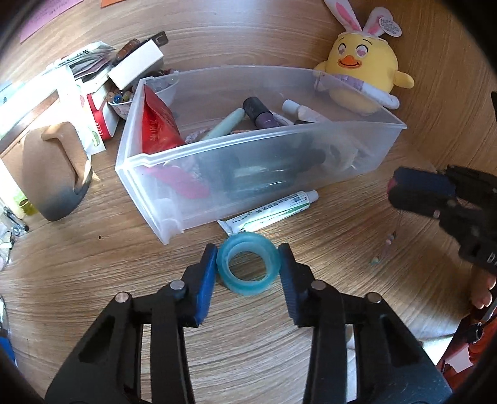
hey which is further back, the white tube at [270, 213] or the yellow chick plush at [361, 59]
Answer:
The yellow chick plush.
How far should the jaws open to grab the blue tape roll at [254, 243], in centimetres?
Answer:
Roughly 3.8 centimetres.
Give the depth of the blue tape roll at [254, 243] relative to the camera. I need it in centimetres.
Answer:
Roughly 12.0 centimetres.
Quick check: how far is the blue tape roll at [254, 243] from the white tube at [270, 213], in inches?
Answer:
Roughly 1.1 inches.
